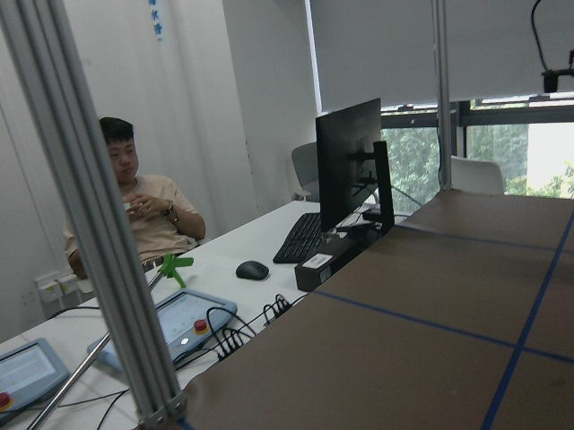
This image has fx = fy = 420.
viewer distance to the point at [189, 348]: 88.7 cm.
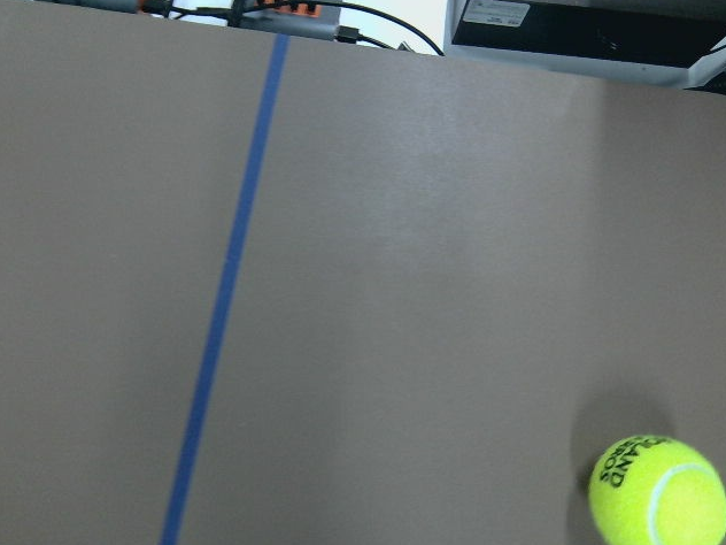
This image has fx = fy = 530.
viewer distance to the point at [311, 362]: 33.3 cm.
